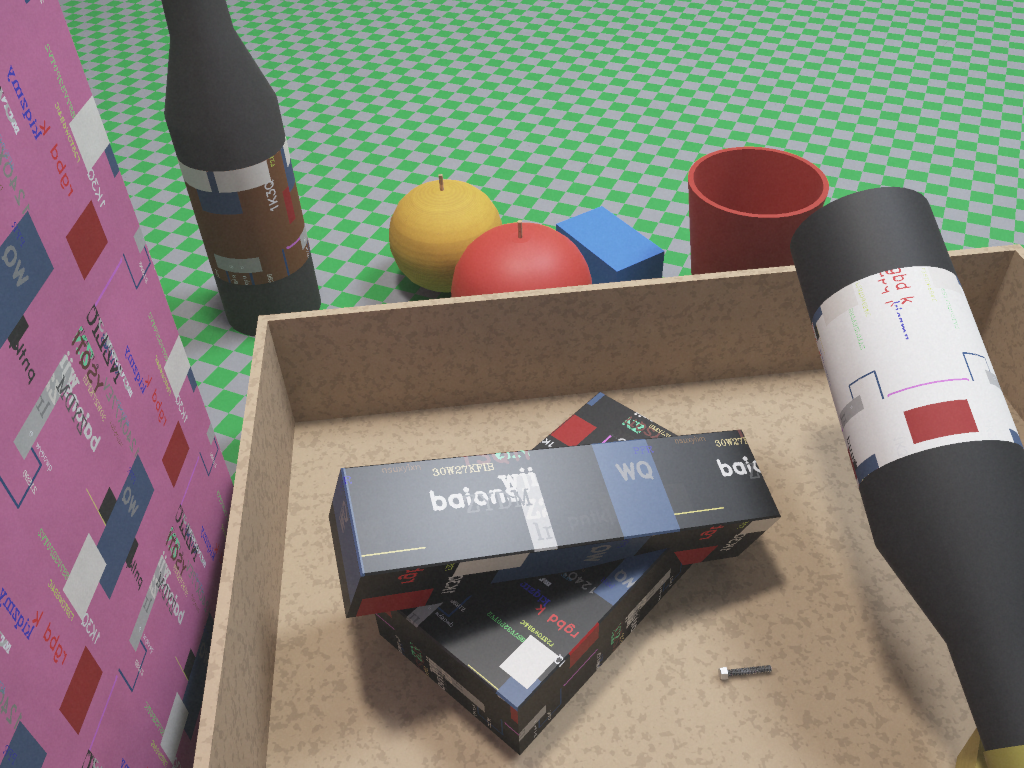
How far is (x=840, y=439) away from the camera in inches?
18.96

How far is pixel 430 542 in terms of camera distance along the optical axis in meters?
0.340

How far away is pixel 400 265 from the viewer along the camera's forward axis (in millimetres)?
569

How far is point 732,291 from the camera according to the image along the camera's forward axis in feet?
1.563

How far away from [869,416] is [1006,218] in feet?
1.243

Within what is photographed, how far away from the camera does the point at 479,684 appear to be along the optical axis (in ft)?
1.145

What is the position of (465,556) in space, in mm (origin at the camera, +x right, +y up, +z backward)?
(-17, -65, -340)

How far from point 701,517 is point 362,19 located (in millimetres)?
745

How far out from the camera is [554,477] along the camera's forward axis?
0.372m

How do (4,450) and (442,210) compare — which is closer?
(4,450)

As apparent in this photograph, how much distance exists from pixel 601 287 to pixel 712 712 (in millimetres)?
210

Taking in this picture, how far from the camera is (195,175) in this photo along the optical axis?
492mm

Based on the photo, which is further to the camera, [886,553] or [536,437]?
[536,437]

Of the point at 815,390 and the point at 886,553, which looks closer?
the point at 886,553

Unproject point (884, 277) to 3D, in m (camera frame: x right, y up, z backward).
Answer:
(0.147, 0.042, -0.358)

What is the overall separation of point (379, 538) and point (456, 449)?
15.3 cm

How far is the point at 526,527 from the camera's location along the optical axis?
355 mm
